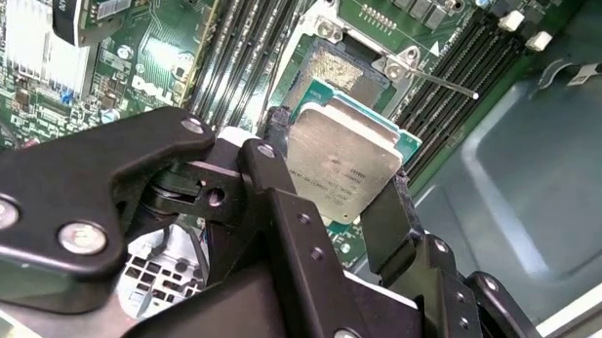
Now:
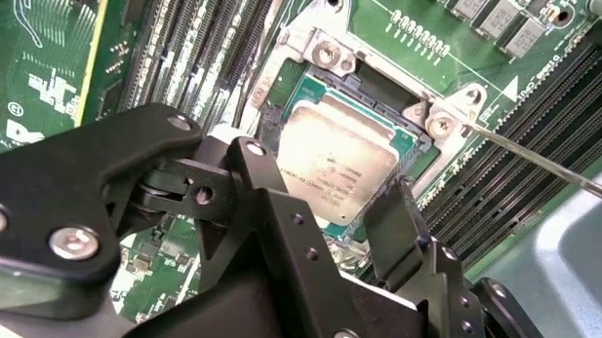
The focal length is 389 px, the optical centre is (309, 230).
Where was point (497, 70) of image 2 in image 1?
[425, 37]
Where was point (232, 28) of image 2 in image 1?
[272, 16]
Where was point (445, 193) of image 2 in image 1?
[401, 117]
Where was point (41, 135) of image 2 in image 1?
[152, 85]
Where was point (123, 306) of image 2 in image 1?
hidden
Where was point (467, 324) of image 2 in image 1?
on the gripper
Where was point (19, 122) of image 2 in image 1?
[140, 77]
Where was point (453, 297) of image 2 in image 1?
on the gripper
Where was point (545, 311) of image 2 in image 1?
[464, 187]
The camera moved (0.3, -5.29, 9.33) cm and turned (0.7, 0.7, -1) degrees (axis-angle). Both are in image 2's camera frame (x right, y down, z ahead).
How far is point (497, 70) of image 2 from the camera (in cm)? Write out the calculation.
In image 1: (425, 37)
Lens distortion: small
Without the rotation = (425, 37) rotated by (-0.7, -0.7, 1) degrees = (422, 46)
Shift in x = 422 - 497 = -75 px
Pixels from centre = 422 - 309 = 113 px
Depth = (focal length * move right - pixels from centre * move ahead) / shift = (389 * 0.3 - 113 * 9.33) / (-75) = (116.7 - 1054.29) / (-75) = -937.59 / (-75) = 12.5 cm
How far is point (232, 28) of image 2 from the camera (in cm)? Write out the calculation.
In image 1: (272, 16)
Lens distortion: small
Without the rotation = (272, 16) rotated by (-0.7, -0.7, 1) degrees = (271, 21)
Shift in x = 271 - 232 = 39 px
Pixels from centre = 271 - 309 = -38 px
Depth = (focal length * move right - pixels from centre * move ahead) / shift = (389 * 0.3 - (-38) * 9.33) / 39 = (116.7 - (-354.54)) / 39 = 471.24 / 39 = 12.1 cm
